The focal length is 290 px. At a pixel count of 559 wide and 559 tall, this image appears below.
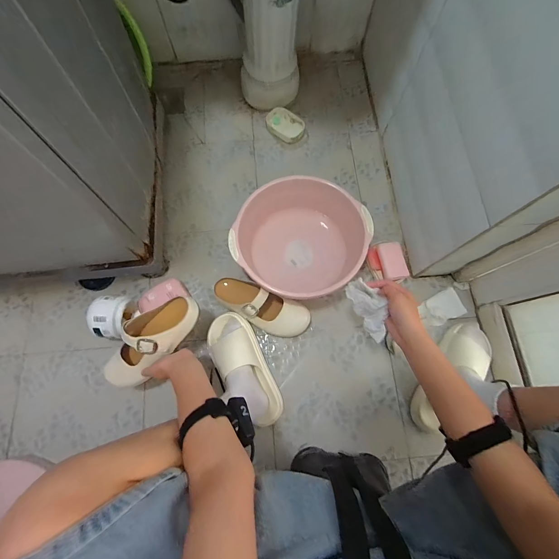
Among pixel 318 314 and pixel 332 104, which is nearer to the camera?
pixel 318 314

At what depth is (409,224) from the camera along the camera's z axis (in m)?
0.76

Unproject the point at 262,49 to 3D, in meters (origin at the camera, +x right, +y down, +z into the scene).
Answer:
(-0.044, -0.613, 0.764)

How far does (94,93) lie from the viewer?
49.2 cm

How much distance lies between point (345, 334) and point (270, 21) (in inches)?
31.23

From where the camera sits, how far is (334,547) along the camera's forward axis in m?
0.33

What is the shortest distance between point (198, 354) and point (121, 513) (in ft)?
1.46

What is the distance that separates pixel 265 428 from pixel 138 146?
0.72 meters

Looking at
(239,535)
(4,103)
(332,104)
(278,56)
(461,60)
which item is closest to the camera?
(239,535)

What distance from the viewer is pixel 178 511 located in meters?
0.31

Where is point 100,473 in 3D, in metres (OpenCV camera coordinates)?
(-0.183, 0.199, 0.294)

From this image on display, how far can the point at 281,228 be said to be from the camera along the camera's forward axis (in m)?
0.73

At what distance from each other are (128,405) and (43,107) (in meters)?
0.62

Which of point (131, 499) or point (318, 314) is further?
point (318, 314)

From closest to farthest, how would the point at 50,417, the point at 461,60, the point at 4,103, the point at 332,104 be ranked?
the point at 4,103 → the point at 461,60 → the point at 50,417 → the point at 332,104

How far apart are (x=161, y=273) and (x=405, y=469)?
0.76 metres

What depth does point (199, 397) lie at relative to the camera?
0.46 m

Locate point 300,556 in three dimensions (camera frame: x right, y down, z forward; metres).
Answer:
(0.023, 0.305, 0.316)

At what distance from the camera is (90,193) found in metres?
0.47

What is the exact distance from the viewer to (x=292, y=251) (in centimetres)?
76.4

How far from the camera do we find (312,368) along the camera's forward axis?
71.4 centimetres

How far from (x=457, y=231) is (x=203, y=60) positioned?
0.97 metres

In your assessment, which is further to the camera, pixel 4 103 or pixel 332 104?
pixel 332 104
